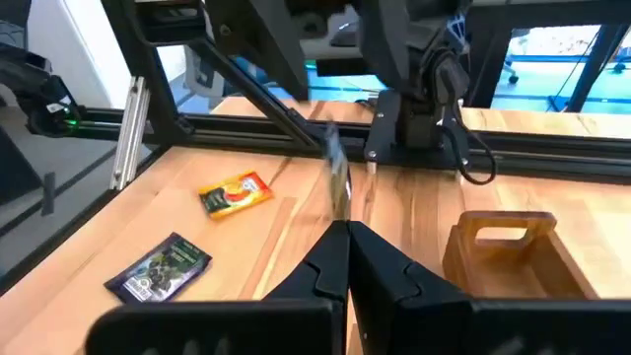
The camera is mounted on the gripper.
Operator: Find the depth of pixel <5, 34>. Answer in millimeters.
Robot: 459 mm.
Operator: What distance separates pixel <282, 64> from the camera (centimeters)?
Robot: 12.6 cm.
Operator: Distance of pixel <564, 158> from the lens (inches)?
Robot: 15.0 in.
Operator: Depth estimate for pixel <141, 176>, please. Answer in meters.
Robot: 0.429 m.
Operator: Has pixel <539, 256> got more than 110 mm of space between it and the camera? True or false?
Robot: True.
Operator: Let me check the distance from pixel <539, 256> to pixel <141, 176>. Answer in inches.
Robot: 18.0 in.
